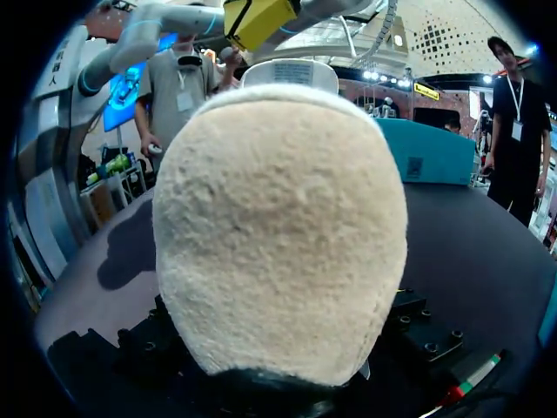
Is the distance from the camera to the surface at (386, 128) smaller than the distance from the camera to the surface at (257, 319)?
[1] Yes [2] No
2
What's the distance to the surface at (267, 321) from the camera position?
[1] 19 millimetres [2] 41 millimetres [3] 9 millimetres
2
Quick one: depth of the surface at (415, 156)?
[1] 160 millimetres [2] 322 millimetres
2
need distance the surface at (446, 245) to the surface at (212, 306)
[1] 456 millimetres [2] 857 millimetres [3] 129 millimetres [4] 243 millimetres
4
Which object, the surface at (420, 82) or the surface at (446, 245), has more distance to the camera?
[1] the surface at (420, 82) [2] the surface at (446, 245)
1
